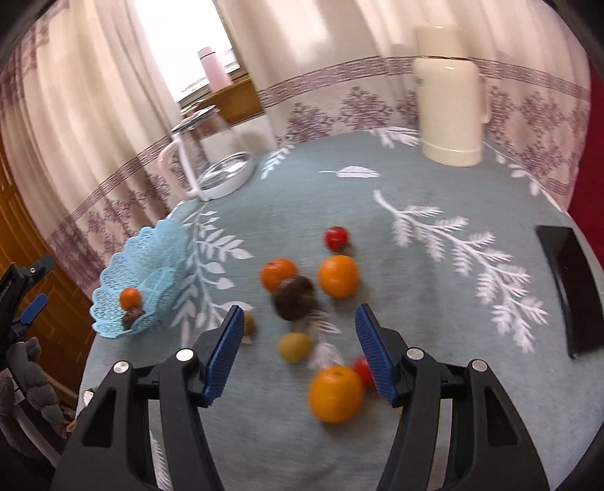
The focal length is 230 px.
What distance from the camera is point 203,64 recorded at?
47.4 cm

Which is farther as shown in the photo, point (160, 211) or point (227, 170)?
point (160, 211)

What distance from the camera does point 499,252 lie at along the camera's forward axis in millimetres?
179

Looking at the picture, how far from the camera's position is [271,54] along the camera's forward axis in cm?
41.1

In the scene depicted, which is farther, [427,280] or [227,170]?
[227,170]

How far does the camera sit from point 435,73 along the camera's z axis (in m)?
0.228

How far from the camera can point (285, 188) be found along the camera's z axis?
39.9cm

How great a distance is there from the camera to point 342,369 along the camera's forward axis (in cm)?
13.7

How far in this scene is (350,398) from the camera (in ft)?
0.406

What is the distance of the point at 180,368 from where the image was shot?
0.210 ft

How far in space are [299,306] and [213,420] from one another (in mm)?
136

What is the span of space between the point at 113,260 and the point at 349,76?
64.7 cm

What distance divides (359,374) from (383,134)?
18.74 inches

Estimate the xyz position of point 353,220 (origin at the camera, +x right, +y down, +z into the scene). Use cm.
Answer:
(6.7, -3.6, 28.5)

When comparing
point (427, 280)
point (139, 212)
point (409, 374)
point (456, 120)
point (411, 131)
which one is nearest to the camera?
point (409, 374)

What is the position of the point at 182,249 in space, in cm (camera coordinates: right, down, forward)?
(-15.3, 0.1, 27.6)

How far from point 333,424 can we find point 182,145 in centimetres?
50.8

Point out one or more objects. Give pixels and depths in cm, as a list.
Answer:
- table [433,181]: 29.3 cm
- dark brown fruit [293,298]: 19.8 cm
- yellowish fruit [295,347]: 17.5 cm
- big orange [335,393]: 12.5 cm
- red tomato [335,237]: 24.7 cm
- blue basket [150,264]: 35.3 cm
